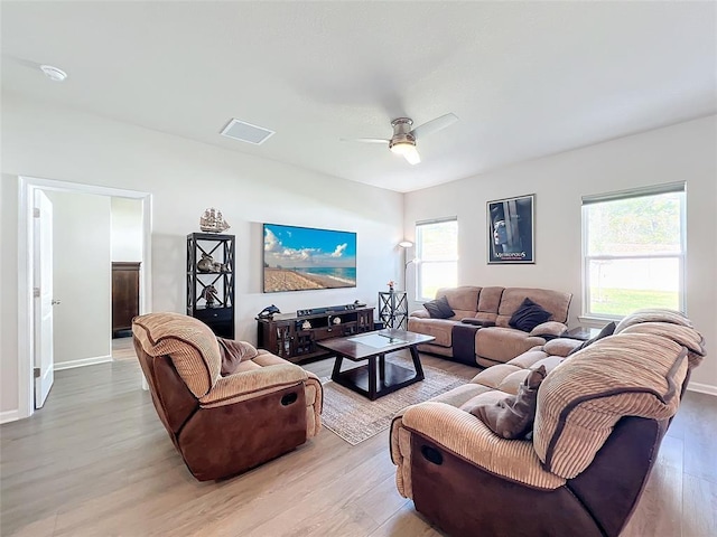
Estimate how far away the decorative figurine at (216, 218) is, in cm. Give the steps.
Endpoints: (199, 225), (230, 225)
Actual size ≈ 35.0 cm
Size in pixels = 230 - 199 = 31 px
Focal length ≈ 310 px
Depth = focal length * actual size / size in pixels = 310 * 35.0 / 31 = 350.0 cm
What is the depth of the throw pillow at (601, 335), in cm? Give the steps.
Endpoints: (569, 355), (615, 321)
Actual size ≈ 39.9 cm
Size in pixels = sqrt((615 - 569)^2 + (355 - 321)^2) = 57 px
Depth = focal length * actual size / size in pixels = 310 * 39.9 / 57 = 217.0 cm
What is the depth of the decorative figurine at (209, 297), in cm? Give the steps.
Endpoints: (209, 285), (209, 307)
Actual size ≈ 25.1 cm
Size in pixels = 307 - 285 = 22 px
Depth = focal length * actual size / size in pixels = 310 * 25.1 / 22 = 353.7 cm
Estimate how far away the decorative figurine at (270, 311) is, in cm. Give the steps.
Endpoints: (257, 317), (278, 308)
Actual size ≈ 31.2 cm
Size in pixels = sqrt((278 - 257)^2 + (317 - 308)^2) = 23 px
Depth = focal length * actual size / size in pixels = 310 * 31.2 / 23 = 420.5 cm
